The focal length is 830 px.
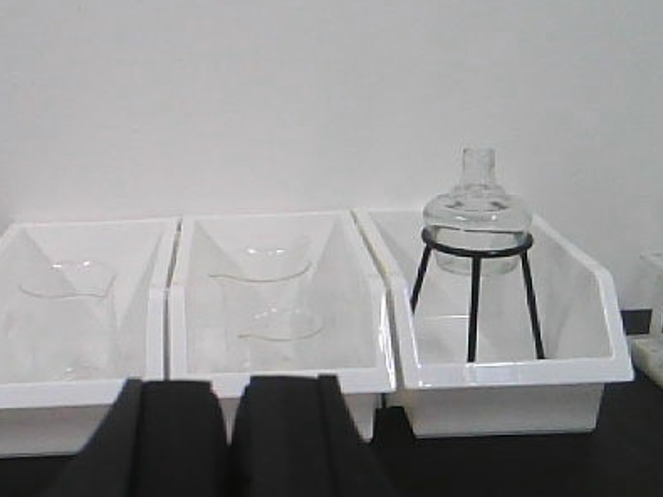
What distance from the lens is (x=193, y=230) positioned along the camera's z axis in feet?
2.332

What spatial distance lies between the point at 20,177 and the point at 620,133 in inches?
21.01

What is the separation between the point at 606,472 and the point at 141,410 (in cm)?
52.9

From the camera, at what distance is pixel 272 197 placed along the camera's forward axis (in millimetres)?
755

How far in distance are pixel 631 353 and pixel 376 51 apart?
0.328 m

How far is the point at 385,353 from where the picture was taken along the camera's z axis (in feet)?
1.891

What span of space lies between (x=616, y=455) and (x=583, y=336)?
0.084m

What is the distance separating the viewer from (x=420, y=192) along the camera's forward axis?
77.1cm

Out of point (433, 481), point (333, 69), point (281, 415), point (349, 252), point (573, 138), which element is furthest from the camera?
point (573, 138)

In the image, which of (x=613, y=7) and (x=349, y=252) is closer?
(x=349, y=252)

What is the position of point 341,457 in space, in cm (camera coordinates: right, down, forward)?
(0.1, 2.4, 9.6)

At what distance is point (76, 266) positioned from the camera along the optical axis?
70.5 cm

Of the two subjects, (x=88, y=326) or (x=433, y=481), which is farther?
(x=88, y=326)

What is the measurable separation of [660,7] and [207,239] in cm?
42.9

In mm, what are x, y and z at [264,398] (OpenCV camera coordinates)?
(-9, 19, 106)

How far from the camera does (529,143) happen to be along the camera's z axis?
76.7cm

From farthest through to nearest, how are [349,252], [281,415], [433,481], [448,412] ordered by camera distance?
1. [349,252]
2. [448,412]
3. [433,481]
4. [281,415]

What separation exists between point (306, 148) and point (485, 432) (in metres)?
0.286

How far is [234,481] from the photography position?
9.3cm

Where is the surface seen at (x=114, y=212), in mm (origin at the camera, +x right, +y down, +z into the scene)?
(-197, -33, 741)

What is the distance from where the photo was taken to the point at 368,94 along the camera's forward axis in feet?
2.399

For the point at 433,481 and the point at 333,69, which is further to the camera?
the point at 333,69

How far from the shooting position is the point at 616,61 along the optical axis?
0.748 m
